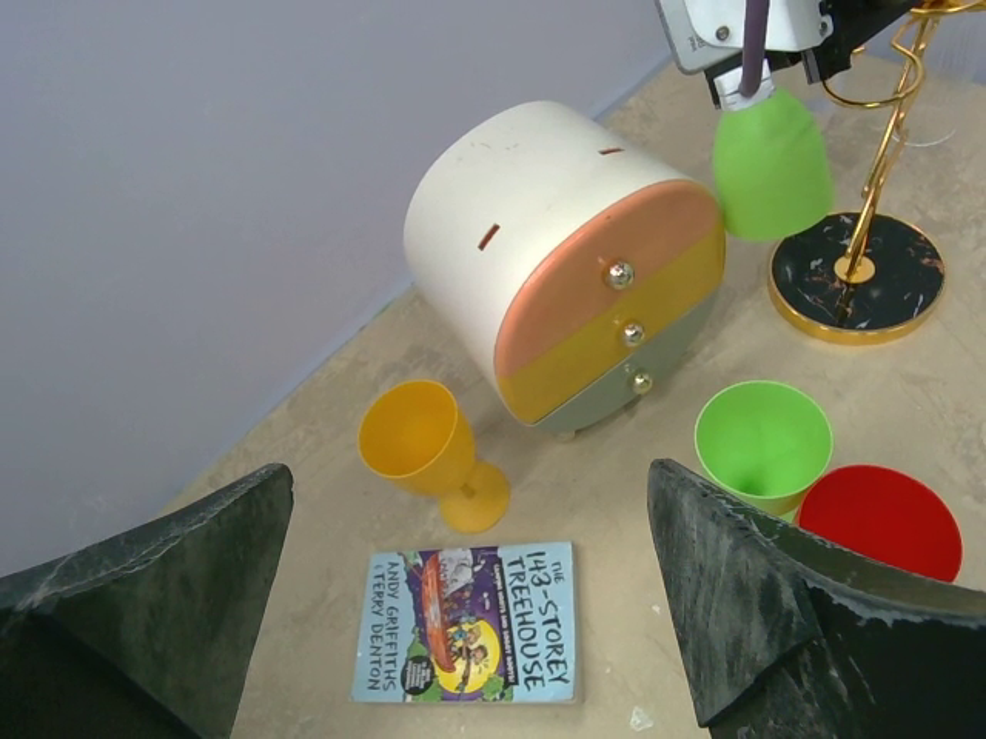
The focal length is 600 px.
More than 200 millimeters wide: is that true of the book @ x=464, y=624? No
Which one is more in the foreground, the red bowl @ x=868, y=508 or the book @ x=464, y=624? red bowl
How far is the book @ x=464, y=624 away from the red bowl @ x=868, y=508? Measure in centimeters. 33.1
